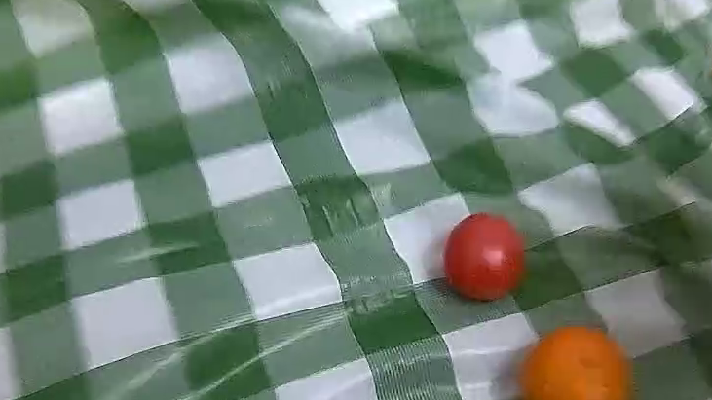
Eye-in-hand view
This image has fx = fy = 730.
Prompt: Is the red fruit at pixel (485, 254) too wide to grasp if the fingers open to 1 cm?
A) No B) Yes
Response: B)

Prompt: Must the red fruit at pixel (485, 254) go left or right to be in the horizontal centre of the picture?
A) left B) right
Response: A)

